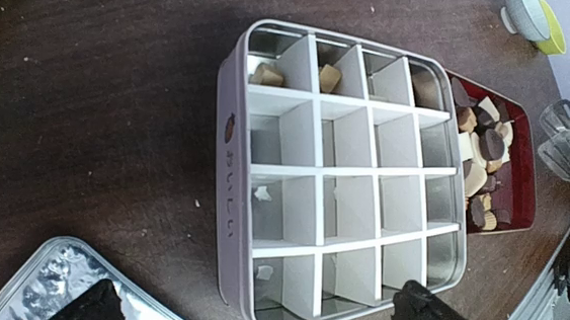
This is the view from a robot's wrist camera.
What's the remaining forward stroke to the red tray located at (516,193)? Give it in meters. Approx. 0.229 meters.
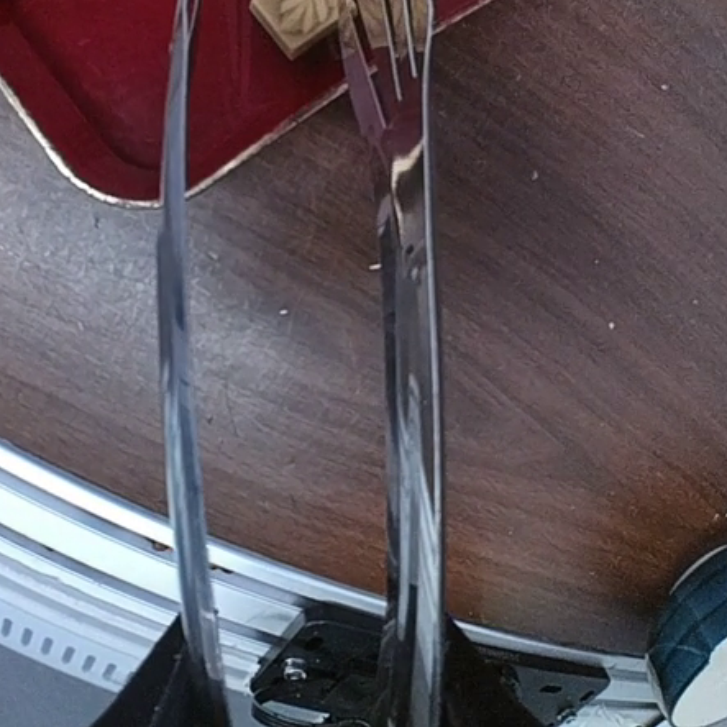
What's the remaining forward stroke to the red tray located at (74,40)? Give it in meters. Approx. 0.099 meters.
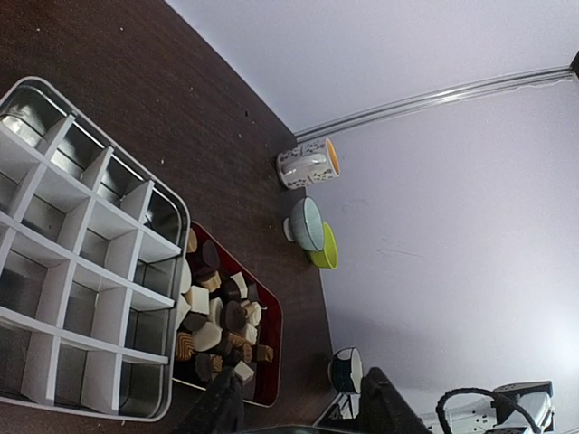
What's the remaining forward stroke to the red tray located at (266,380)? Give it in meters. Approx. 0.205 meters.
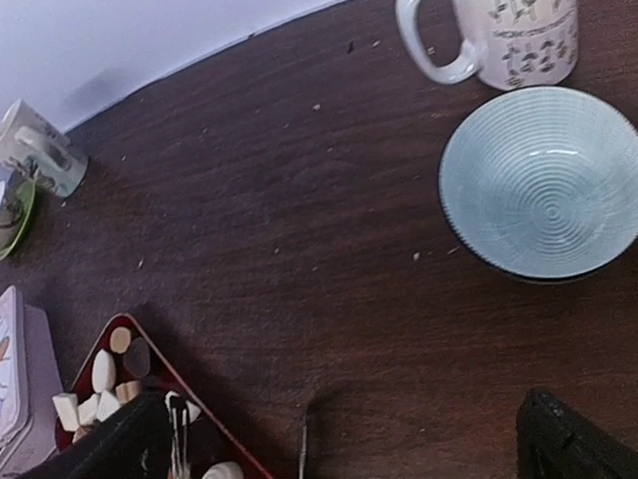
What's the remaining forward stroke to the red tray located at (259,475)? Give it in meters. Approx. 0.068 meters.
